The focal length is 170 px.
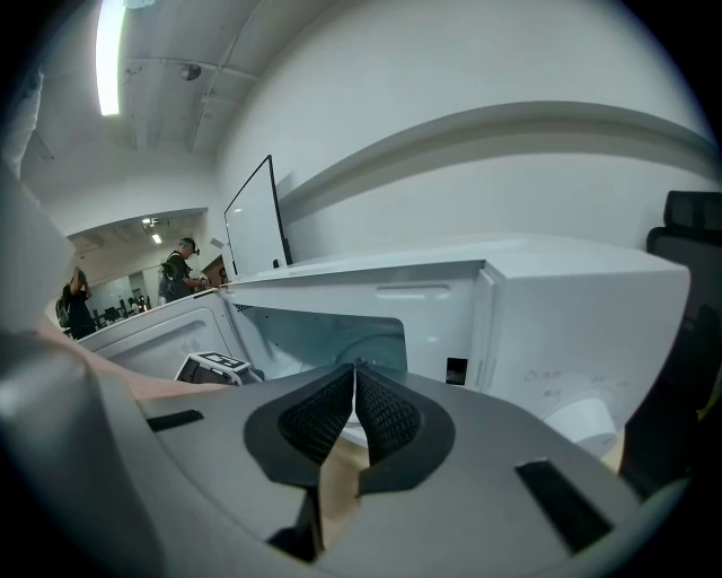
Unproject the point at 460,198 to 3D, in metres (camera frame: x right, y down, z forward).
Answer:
(0.452, -0.391, 0.647)

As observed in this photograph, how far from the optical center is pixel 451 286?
80 millimetres

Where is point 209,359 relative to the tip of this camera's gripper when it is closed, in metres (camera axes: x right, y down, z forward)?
(-0.181, 0.039, 0.056)

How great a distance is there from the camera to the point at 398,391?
7.2cm

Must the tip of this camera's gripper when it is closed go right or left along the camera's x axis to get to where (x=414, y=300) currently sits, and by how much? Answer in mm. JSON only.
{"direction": "right", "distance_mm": 38}

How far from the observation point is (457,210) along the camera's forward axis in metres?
0.673

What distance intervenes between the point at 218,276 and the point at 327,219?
9.680 feet

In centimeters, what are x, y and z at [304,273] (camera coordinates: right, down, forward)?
(-4.3, -0.9, 12.9)

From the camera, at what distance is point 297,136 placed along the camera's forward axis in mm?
876

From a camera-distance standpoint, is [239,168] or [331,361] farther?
[239,168]

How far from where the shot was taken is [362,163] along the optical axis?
2.698ft

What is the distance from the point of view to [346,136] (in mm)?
704

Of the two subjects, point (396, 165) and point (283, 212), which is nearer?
point (396, 165)

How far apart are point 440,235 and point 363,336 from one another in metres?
0.622

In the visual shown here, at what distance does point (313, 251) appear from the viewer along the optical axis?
129.2cm

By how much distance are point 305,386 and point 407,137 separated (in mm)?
921

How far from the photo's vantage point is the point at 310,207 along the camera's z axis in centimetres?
118.0

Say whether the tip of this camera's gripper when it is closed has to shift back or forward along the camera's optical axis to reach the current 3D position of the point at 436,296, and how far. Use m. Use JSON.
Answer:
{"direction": "back", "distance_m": 0.021}

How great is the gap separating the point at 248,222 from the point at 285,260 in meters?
0.612

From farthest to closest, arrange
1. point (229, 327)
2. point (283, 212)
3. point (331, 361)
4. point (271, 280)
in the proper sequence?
1. point (283, 212)
2. point (331, 361)
3. point (229, 327)
4. point (271, 280)

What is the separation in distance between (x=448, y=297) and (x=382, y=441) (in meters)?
0.086

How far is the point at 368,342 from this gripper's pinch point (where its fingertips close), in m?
0.301

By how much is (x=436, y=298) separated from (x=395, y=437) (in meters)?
0.073

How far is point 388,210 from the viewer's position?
34.04 inches

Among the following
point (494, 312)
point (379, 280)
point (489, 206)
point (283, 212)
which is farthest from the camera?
point (283, 212)

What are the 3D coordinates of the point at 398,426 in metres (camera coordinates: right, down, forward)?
(0.018, 0.066, 0.065)

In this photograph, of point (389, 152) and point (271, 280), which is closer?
point (271, 280)
